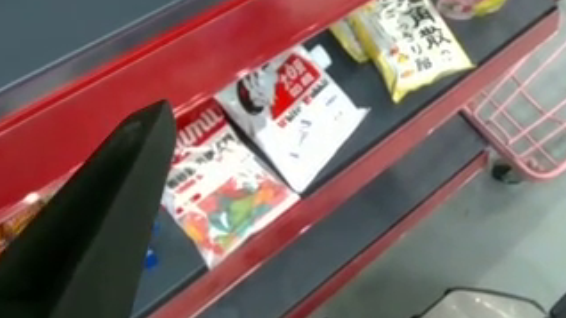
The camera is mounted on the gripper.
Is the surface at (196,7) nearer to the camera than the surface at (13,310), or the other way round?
the surface at (13,310)

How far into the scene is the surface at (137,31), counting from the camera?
0.259 m

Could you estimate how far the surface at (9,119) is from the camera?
0.242 m

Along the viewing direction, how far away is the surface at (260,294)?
1.037 m

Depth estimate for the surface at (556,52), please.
1.342 m

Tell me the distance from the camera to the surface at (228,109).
0.672 m

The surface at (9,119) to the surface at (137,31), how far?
0.062 m

